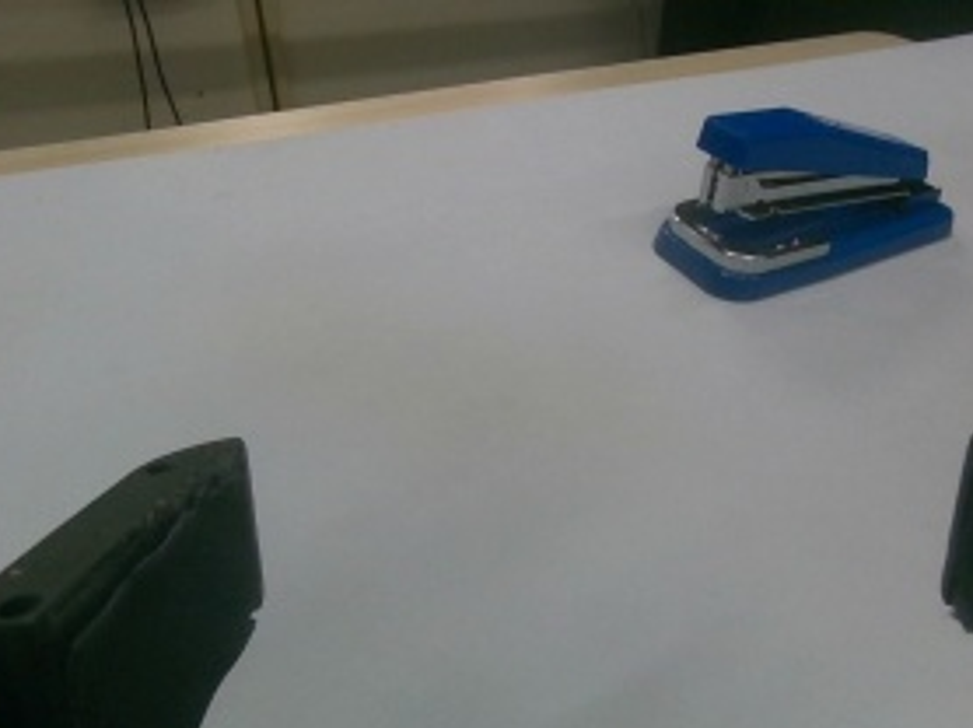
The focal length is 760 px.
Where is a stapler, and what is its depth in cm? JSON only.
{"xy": [817, 201], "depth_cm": 30.1}
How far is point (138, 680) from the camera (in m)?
0.067
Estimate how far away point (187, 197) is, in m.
0.339
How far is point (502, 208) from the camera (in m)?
0.342
